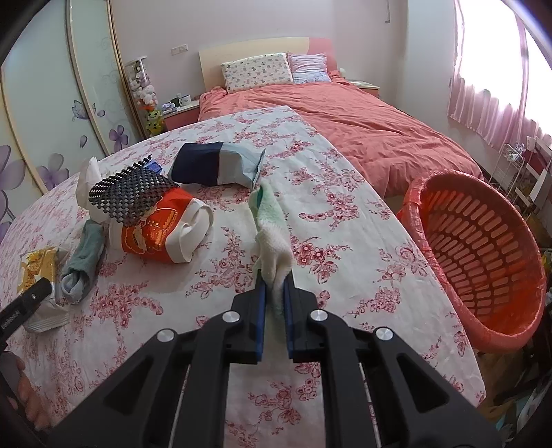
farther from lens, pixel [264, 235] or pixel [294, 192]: pixel [294, 192]
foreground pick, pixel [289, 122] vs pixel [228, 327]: pixel [228, 327]
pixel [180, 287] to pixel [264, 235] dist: 3.5 inches
